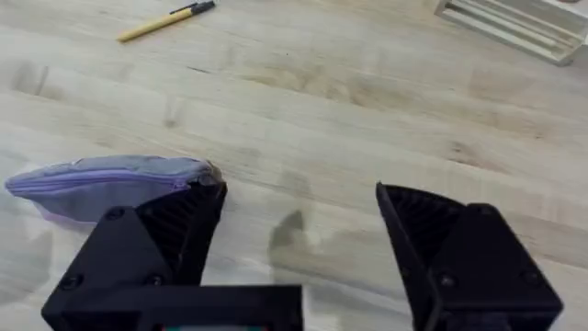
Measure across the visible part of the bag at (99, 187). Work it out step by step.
Actual size: about 19.6 cm
Endpoints: (35, 202), (209, 164)
Size in the image = sqrt((209 - 35)^2 + (202 - 164)^2) = 178 px
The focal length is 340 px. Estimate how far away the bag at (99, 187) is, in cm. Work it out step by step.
Depth = focal length * actual size / size in the image = 340 * 19.6 / 178 = 37.4 cm
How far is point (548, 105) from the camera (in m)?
0.438
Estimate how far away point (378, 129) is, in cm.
44.0
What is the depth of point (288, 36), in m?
0.476
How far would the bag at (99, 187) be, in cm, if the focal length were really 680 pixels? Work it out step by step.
Depth = focal length * actual size / size in the image = 680 * 19.6 / 178 = 74.9 cm
